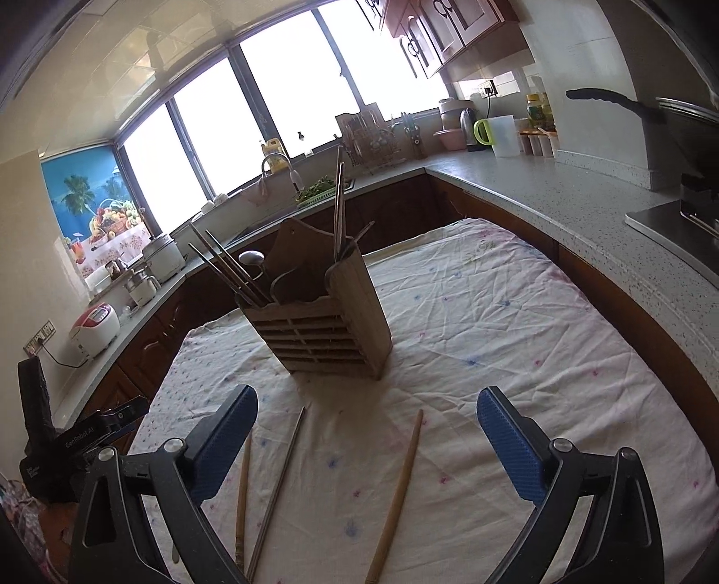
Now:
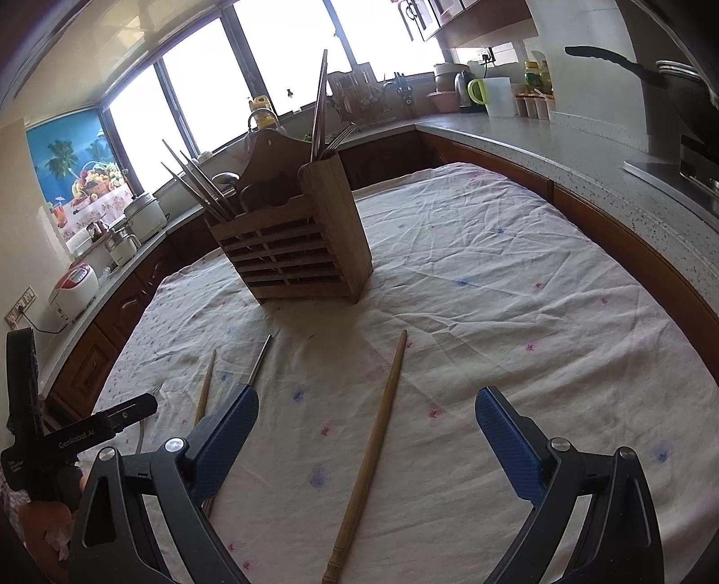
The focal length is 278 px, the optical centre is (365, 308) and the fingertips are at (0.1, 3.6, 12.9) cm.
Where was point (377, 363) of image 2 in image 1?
[397, 439]
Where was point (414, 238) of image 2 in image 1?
[428, 313]
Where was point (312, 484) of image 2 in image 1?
[347, 534]
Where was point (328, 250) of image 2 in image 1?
[353, 341]
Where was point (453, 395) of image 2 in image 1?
[459, 466]
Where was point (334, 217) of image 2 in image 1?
[357, 311]
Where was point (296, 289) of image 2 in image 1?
[324, 366]
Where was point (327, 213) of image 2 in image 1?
[351, 310]
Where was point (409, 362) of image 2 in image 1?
[424, 438]
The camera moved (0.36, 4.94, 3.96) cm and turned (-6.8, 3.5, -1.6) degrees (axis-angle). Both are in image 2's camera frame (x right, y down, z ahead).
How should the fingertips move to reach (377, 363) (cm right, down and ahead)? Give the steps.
Match in image 1: (397, 439)
Lens distortion: too large to triangulate
Estimated depth ≈ 20.7 cm
Right of the camera = (x - centre x) * depth / focal length = (377 - 365) * 20.7 / 278 = 0.9 cm
Down from the camera = (y - centre y) * depth / focal length = (363 - 308) * 20.7 / 278 = 4.1 cm
Offset = (right, down, depth) - fingertips = (0.9, 4.1, 20.7) - (0.1, 3.6, 12.9) = (0.8, 0.5, 7.8) cm
Between the fingers? no
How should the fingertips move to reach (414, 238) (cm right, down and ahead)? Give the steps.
Match in image 1: (428, 313)
Lens distortion: small
With the camera's turn undone = (428, 313) rotated by (6.8, -3.5, 1.6) degrees = (411, 282)
Shift in y = 282 - 238 = 44 px
Pixels from centre = 282 - 308 = -26 px
Depth = (focal length * move down - pixels from centre * move ahead) / shift = (278 * 4.94 - (-26) * 3.96) / 44 = (1373.32 - (-102.96)) / 44 = 1476.28 / 44 = 33.6 cm
Right of the camera ≈ 6.1 cm
Down from the camera ≈ -8.8 cm
Offset = (right, down, depth) - fingertips = (6.1, -8.8, 33.6) - (0.1, 3.6, 12.9) = (6.0, -12.4, 20.7) cm
Between the fingers? no
